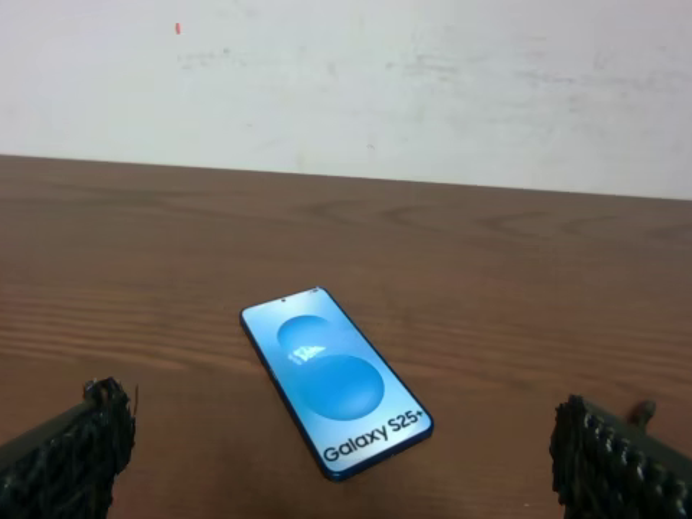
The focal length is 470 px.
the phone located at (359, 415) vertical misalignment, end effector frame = down by 6 inches
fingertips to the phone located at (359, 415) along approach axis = 6 inches
